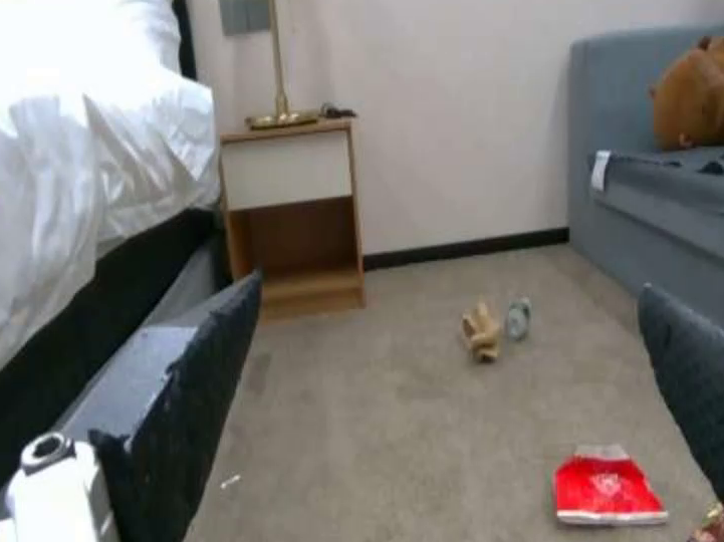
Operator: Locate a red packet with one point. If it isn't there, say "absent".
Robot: <607, 492>
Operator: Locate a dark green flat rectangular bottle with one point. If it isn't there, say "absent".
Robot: absent
